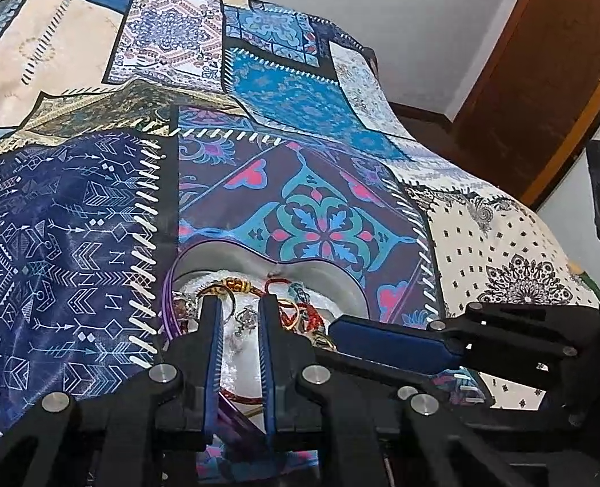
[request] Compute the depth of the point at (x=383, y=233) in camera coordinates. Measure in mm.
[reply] 252 millimetres
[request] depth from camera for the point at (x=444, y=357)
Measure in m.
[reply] 0.13 metres
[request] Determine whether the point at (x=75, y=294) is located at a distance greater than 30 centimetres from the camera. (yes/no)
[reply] No
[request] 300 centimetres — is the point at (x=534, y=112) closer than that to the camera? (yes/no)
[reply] Yes
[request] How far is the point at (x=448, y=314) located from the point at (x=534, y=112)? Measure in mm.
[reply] 1921 millimetres
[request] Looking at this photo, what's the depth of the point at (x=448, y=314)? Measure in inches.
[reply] 10 inches
